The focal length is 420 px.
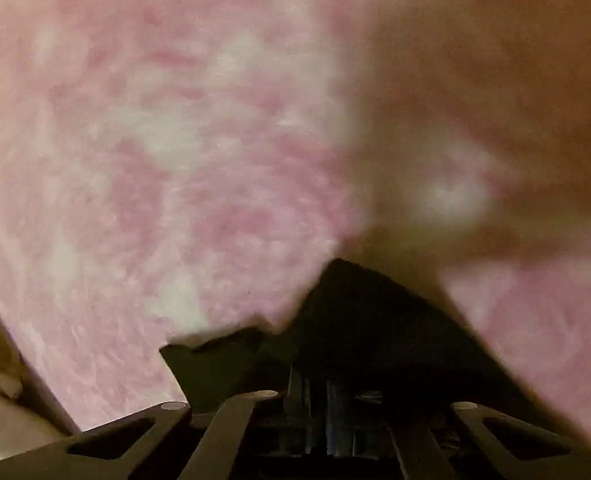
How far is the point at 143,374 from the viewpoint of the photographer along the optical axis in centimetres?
30.5

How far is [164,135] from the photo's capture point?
7.38 inches

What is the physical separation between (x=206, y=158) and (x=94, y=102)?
0.085m

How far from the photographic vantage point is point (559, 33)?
0.094 m

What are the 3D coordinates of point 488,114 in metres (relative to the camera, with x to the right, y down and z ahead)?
(0.058, -0.039, 0.116)

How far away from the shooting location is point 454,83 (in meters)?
0.117

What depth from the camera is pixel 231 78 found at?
0.156 meters

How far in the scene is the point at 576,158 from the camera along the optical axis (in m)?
0.106

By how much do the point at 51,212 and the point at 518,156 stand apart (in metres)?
0.301

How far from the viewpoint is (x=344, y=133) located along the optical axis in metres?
0.143

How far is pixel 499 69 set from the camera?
10.8cm

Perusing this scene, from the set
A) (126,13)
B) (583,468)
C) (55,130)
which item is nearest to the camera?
(583,468)

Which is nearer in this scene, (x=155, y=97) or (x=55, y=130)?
(x=155, y=97)

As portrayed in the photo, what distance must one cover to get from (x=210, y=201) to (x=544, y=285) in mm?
145

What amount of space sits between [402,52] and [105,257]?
223mm

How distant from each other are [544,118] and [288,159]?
94 millimetres

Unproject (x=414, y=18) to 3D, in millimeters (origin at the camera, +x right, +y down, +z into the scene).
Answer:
(36, -69, 114)

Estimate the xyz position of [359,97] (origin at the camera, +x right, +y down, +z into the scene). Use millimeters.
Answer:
(21, -48, 135)

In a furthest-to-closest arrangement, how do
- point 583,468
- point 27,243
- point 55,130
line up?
point 27,243, point 55,130, point 583,468

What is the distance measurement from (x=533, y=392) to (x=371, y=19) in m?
0.150

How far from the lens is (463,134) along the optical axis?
0.403ft

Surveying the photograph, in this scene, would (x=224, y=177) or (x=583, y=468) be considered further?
(x=224, y=177)

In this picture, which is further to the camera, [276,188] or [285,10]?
[276,188]
